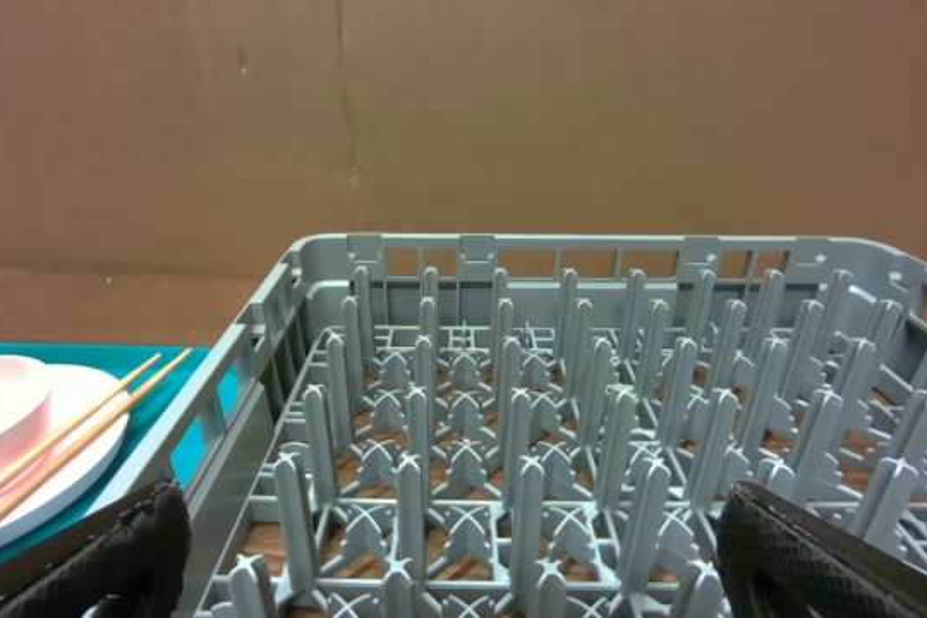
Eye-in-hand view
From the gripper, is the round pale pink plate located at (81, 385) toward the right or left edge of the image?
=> Left.
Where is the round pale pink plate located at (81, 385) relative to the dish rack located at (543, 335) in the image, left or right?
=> Left.
